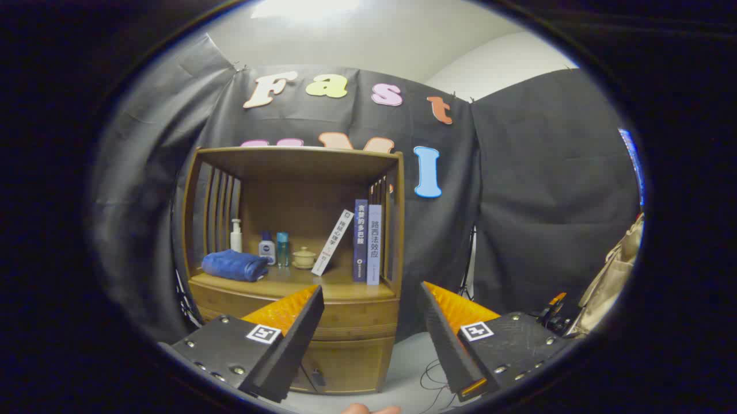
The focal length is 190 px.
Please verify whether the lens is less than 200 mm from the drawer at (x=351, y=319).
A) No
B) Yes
A

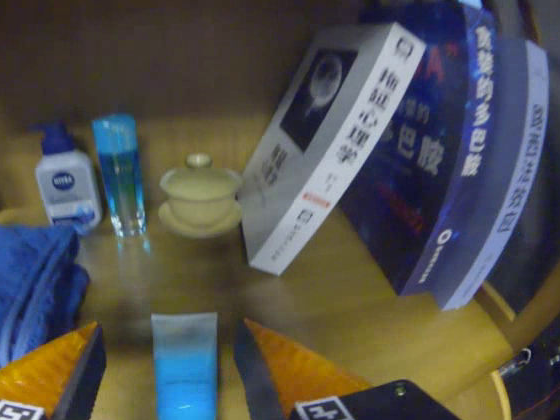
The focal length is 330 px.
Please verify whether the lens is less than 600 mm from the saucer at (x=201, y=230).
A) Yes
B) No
A

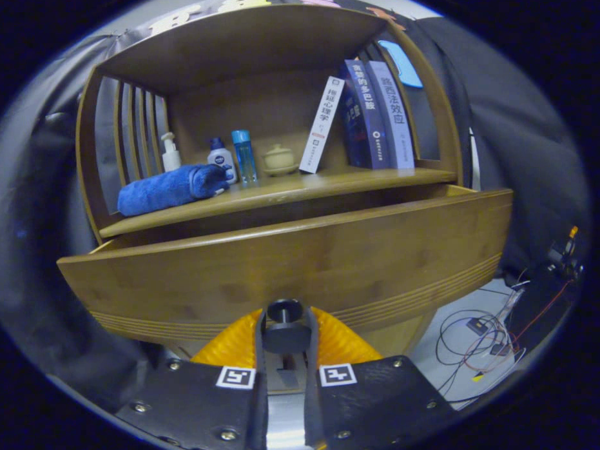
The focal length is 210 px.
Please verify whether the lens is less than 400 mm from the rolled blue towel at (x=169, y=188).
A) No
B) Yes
B

